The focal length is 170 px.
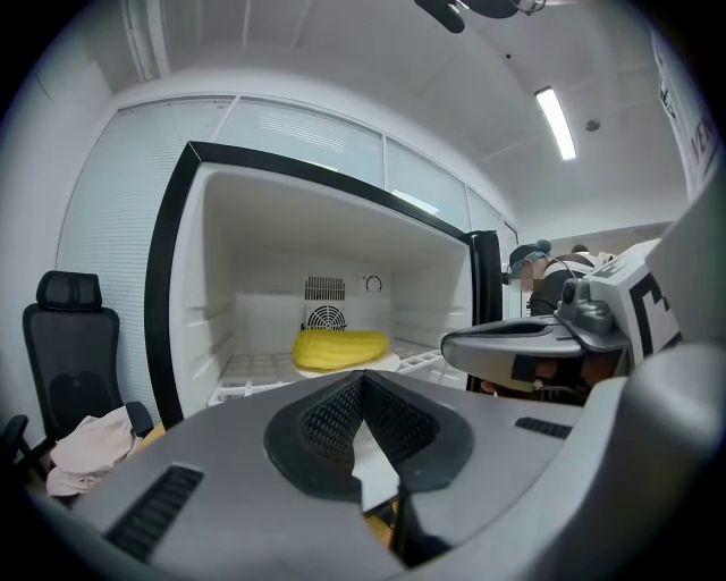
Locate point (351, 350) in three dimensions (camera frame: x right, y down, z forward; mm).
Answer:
(-15, 76, 202)

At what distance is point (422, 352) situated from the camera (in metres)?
0.291

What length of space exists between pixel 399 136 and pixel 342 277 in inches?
60.10

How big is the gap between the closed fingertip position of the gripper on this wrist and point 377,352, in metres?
0.125

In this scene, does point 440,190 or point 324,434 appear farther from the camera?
point 440,190

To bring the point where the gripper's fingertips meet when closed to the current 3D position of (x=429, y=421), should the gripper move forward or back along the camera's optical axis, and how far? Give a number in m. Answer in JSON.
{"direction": "back", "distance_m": 0.054}

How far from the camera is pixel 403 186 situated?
1.112 metres

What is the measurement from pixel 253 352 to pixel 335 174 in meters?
0.300

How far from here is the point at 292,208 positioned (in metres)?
0.149

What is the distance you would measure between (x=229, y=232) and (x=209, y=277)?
7.2cm

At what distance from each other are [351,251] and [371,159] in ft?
3.544

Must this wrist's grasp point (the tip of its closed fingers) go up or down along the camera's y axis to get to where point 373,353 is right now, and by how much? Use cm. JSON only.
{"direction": "down", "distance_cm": 3.6}

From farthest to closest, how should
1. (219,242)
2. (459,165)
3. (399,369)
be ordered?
(459,165), (399,369), (219,242)

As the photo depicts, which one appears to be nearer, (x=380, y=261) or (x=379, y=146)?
(x=380, y=261)

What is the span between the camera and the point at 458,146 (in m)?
1.622

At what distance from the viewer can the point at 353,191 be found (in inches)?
5.90

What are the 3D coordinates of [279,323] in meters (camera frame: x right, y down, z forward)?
(-0.152, 0.065, 0.290)

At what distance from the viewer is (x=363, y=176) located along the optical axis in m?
0.962

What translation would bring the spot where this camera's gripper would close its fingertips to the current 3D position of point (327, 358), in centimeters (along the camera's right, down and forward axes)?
(-4.8, 2.4, 6.9)

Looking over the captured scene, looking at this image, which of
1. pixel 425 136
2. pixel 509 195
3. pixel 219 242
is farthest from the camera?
pixel 509 195

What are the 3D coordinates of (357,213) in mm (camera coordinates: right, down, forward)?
(-5, -77, 169)

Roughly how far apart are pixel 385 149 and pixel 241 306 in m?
1.385

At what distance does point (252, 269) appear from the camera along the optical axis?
0.268 m

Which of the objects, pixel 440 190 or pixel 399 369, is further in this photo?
pixel 440 190

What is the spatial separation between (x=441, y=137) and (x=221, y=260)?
7.741 feet

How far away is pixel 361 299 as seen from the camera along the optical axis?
38.6 cm

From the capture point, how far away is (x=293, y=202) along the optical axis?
0.460 ft
